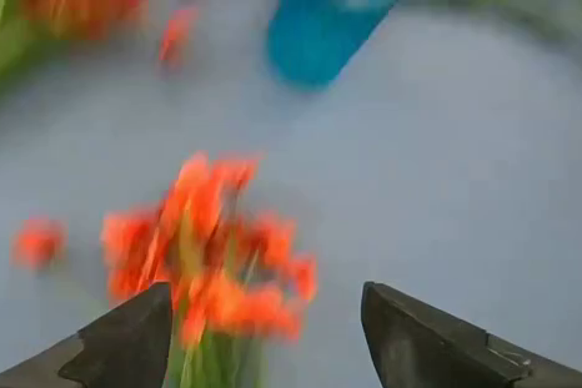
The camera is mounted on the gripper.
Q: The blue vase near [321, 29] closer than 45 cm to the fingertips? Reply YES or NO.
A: YES.
